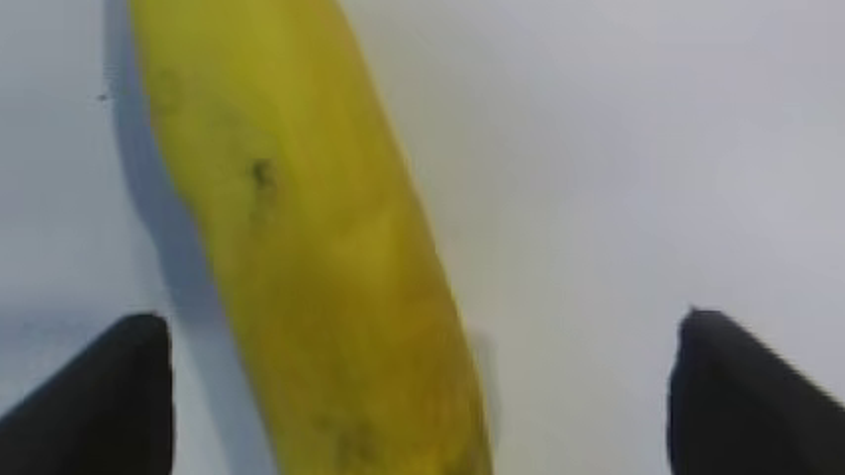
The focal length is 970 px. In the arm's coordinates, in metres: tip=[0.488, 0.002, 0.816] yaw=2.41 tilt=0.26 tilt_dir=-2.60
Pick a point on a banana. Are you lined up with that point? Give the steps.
Banana: pixel (315, 276)
Where the gripper would land: (416, 368)
Offset right in the picture ≈ -0.014 m
Offset up in the picture ≈ 0.013 m
Picture right, in the arm's axes = (cos(yaw), sin(yaw)) = (cos(2.41), sin(2.41)) = (-0.744, 0.668)
Picture up, in the arm's axes = (-sin(yaw), cos(yaw)) = (-0.668, -0.744)
Move = offset right * picture right + offset up * picture up = -0.014 * (-0.744, 0.668) + 0.013 * (-0.668, -0.744) = (0.002, -0.019) m
New position = tip + move = (0.488, 0.002) + (0.002, -0.019) = (0.490, -0.017) m
Length of the move = sqrt(0.002^2 + (-0.019)^2) = 0.019 m
Lined up (within 0.02 m)? 0.019 < 0.02, so yes
